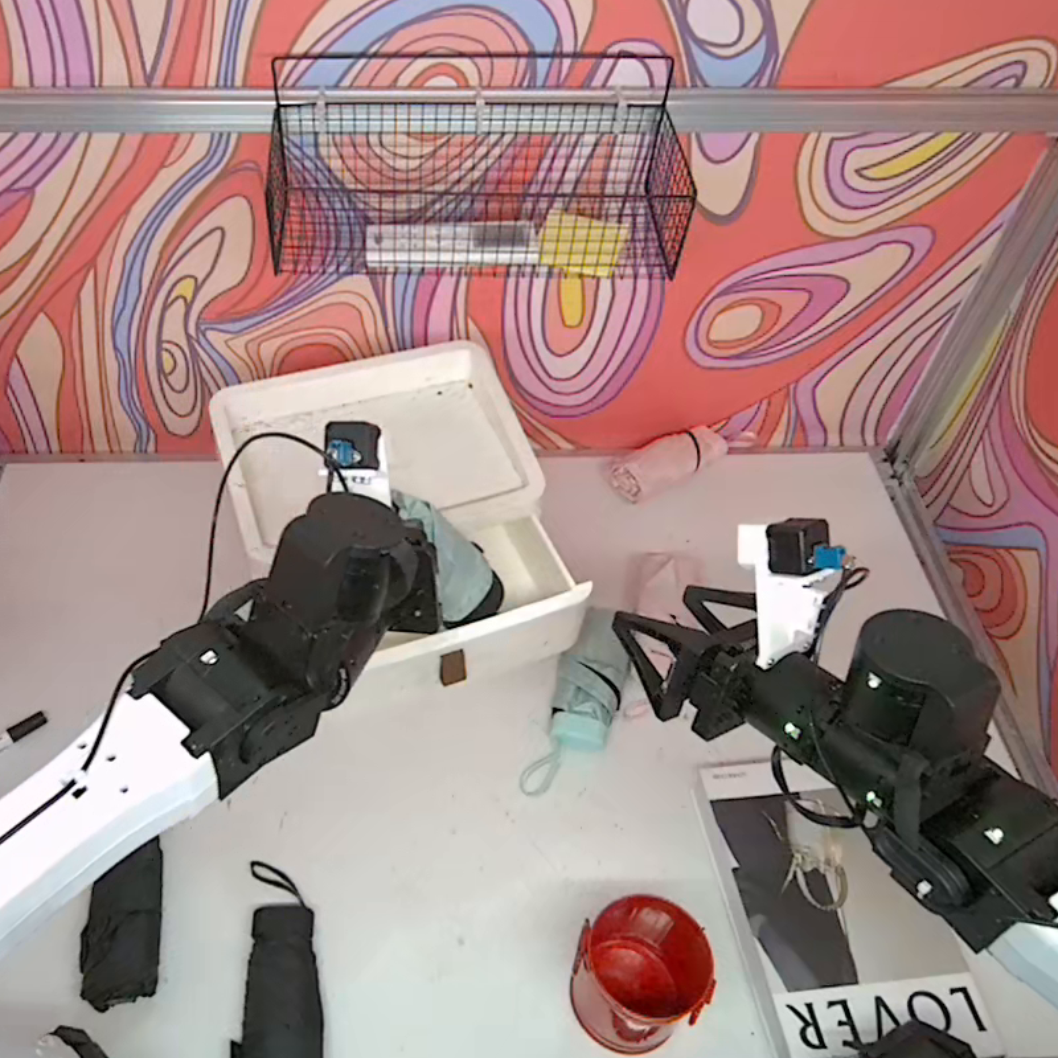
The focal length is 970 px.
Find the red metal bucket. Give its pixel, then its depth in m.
(646, 967), 0.824 m
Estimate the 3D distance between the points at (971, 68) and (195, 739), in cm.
93.8
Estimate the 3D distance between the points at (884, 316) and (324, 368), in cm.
66.7
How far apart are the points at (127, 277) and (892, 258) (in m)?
0.842
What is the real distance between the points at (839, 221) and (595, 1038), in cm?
84.1
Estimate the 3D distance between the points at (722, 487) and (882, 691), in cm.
72.1
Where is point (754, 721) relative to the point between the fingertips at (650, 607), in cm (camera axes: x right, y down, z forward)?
4.5, 6.8, -8.5
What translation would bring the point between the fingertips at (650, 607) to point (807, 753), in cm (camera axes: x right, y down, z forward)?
7.2, 8.5, -10.1
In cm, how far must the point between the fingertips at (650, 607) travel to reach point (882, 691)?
20.3
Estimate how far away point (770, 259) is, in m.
1.069
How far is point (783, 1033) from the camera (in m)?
0.768
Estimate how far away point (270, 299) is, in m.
1.099
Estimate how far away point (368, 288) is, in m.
1.094
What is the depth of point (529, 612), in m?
0.812
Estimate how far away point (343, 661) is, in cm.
55.8
